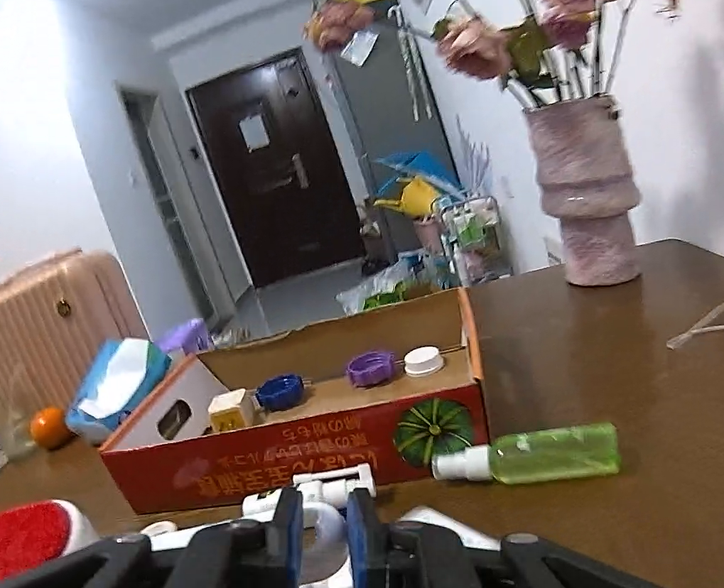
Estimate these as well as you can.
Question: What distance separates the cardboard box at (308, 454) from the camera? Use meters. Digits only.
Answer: 0.37

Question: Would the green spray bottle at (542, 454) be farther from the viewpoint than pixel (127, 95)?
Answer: No.

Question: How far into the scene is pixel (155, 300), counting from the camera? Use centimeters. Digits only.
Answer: 312

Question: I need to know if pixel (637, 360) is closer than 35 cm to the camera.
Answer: No.

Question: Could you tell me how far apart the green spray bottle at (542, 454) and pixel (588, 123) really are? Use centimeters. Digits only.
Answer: 42

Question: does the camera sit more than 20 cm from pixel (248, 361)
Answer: Yes.

